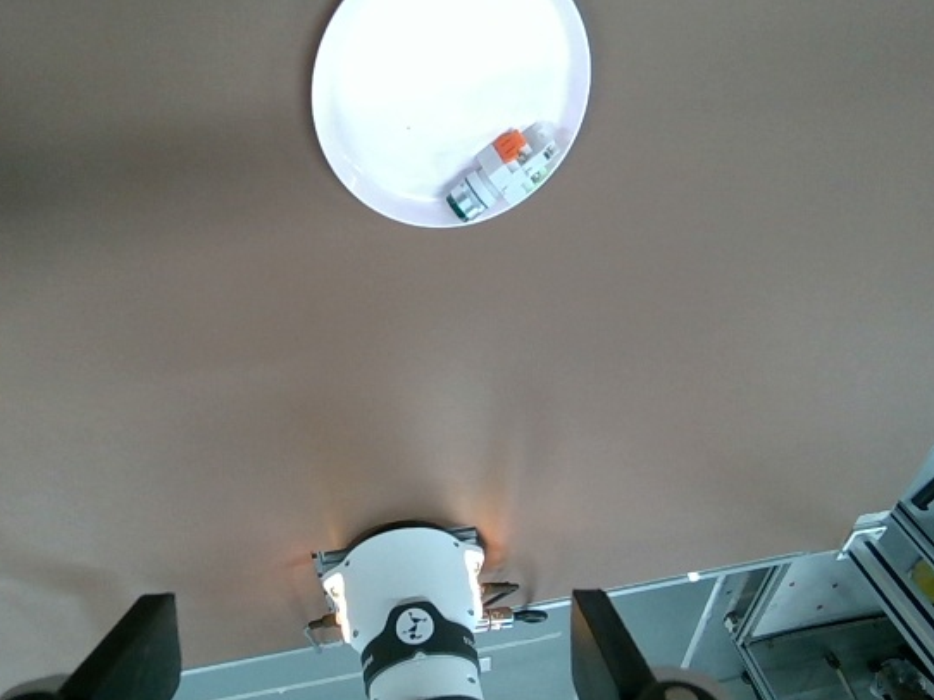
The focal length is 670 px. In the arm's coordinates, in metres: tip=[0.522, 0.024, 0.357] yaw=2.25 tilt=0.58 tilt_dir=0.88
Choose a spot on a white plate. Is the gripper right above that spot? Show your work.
White plate: pixel (455, 47)
Where the gripper would land: (324, 118)
Gap right in the picture ≈ 0.088 m
Gap up in the picture ≈ 0.036 m
Picture right, in the arm's axes = (cos(yaw), sin(yaw)) = (cos(2.25), sin(2.25)) = (-0.628, 0.778)
Picture up, in the arm's axes = (-sin(yaw), cos(yaw)) = (-0.778, -0.628)
Move = gap right · picture right + gap up · picture up = 0.088 · (-0.628, 0.778) + 0.036 · (-0.778, -0.628) = (-0.083, 0.046) m
New position = tip + move = (0.522, 0.024) + (-0.083, 0.046) = (0.439, 0.070) m
Length of the move = √((-0.083)² + 0.046²) = 0.095 m
Lined up (within 0.02 m)? 0.095 ≥ 0.02, so no
